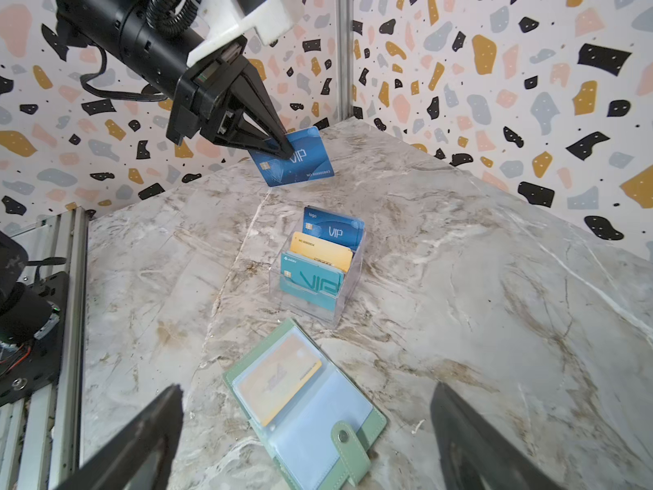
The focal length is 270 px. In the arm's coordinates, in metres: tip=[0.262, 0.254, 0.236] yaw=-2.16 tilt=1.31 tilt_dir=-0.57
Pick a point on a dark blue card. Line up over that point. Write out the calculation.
Dark blue card: pixel (303, 163)
Where the gripper would land: below the picture
Gap right in the picture ~ -0.003 m
Gap up in the picture ~ 0.226 m
Picture right, in the arm's axes = (cos(yaw), sin(yaw)) = (cos(-2.16), sin(-2.16)) = (-0.556, -0.831)
Picture up, in the arm's axes = (-sin(yaw), cos(yaw)) = (0.831, -0.556)
Move = gap right * picture right + gap up * picture up = -0.003 * (-0.556, -0.831) + 0.226 * (0.831, -0.556) = (0.189, -0.123) m
Target = tip + move = (0.262, 0.254) + (0.189, -0.123) = (0.451, 0.131) m
Distance to move = sqrt(0.189**2 + (-0.123)**2) = 0.225 m
Lined up before moving (within 0.02 m)? 0.225 >= 0.02, so no
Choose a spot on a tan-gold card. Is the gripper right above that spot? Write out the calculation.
Tan-gold card: pixel (282, 375)
Where the gripper would land: below the picture
Gap right in the picture ~ -0.045 m
Gap up in the picture ~ 0.100 m
Picture right, in the arm's axes = (cos(yaw), sin(yaw)) = (cos(-2.16), sin(-2.16)) = (-0.556, -0.831)
Picture up, in the arm's axes = (-sin(yaw), cos(yaw)) = (0.831, -0.556)
Move = gap right * picture right + gap up * picture up = -0.045 * (-0.556, -0.831) + 0.100 * (0.831, -0.556) = (0.108, -0.018) m
Target = tip + move = (0.262, 0.254) + (0.108, -0.018) = (0.370, 0.236) m
Distance to move = sqrt(0.108**2 + (-0.018)**2) = 0.109 m
Lined up (within 0.02 m)? 0.109 >= 0.02, so no
